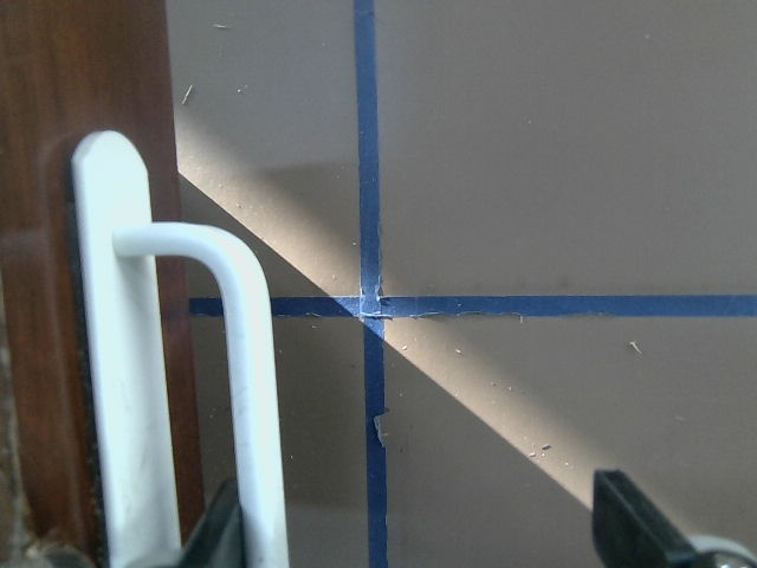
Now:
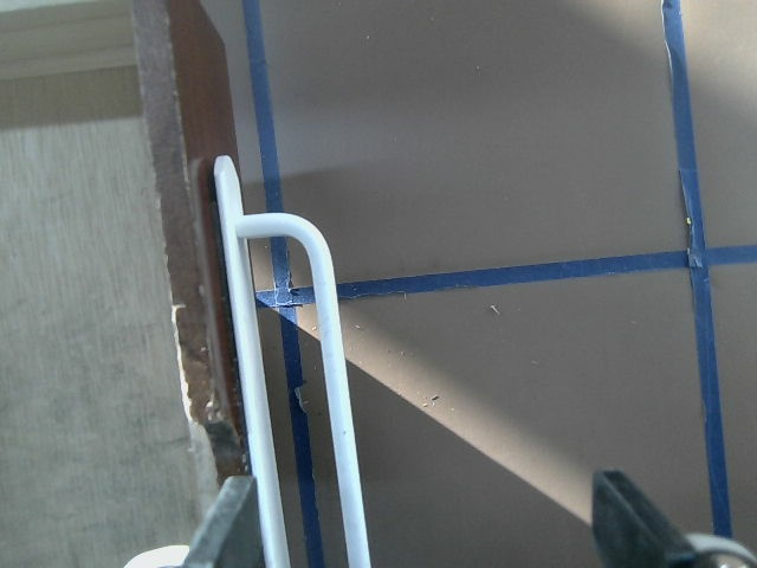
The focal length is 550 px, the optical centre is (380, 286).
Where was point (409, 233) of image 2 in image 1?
[535, 242]
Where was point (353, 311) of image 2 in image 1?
[454, 332]
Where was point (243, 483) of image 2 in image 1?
on the gripper
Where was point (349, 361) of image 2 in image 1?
[445, 390]
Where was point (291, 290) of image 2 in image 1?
[381, 299]
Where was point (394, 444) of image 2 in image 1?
[490, 496]
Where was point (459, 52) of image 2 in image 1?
[623, 16]
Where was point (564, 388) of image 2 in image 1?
[714, 454]
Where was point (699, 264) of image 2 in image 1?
out of view
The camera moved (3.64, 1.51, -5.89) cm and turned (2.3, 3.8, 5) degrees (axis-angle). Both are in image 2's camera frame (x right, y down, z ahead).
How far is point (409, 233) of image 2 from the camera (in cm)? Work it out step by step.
Same point in image 1: (535, 242)
Lens distortion: small
Without the rotation = (535, 242) rotated by (-2.3, -3.8, -5) degrees = (493, 253)
Parallax in x = 493 - 409 = 84 px
Pixels from centre = 493 - 380 = 113 px
Depth = (focal length * move right - pixels from centre * move ahead) / parallax = (550 * 3.64 - 113 * (-5.89)) / 84 = (2002 - (-665.57)) / 84 = 2667.57 / 84 = 31.8 cm
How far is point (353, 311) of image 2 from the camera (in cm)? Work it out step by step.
Same point in image 1: (454, 332)
Lens distortion: small
Without the rotation = (454, 332) rotated by (-2.3, -3.8, -5) degrees = (422, 349)
Parallax in x = 422 - 353 = 69 px
Pixels from centre = 422 - 380 = 42 px
Depth = (focal length * move right - pixels from centre * move ahead) / parallax = (550 * 3.64 - 42 * (-5.89)) / 69 = (2002 - (-247.38)) / 69 = 2249.38 / 69 = 32.6 cm
